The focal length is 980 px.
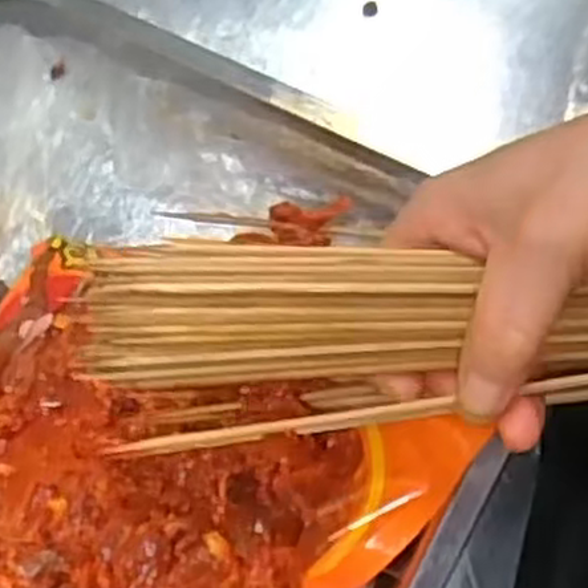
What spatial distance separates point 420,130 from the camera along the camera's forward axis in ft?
1.503

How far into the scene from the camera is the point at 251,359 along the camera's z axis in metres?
0.302

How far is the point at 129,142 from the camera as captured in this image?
1.416 feet

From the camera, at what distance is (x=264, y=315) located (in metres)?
0.297

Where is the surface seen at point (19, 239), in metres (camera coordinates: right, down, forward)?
(-0.122, -0.024, 0.435)

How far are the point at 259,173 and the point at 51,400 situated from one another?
128 millimetres

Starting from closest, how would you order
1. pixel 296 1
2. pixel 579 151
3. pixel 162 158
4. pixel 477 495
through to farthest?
pixel 579 151, pixel 477 495, pixel 162 158, pixel 296 1

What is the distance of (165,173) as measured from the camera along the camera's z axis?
0.433m

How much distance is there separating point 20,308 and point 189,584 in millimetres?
130

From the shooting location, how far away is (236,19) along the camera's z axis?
47.4 centimetres

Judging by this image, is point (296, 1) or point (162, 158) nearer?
point (162, 158)

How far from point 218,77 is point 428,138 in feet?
0.343

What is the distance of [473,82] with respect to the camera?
1.512 feet

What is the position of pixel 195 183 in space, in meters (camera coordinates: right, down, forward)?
(-0.043, -0.047, 0.430)

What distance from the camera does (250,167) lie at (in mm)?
418

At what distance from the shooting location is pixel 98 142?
0.438 meters

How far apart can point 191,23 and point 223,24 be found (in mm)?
15

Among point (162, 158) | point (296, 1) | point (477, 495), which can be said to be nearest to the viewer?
point (477, 495)

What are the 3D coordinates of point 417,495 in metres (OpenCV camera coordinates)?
(0.045, 0.074, 0.359)

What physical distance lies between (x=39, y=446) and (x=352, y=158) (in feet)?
0.551

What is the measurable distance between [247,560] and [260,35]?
0.805 ft

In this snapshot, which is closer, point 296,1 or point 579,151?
point 579,151

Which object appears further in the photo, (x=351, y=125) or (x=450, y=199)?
(x=351, y=125)
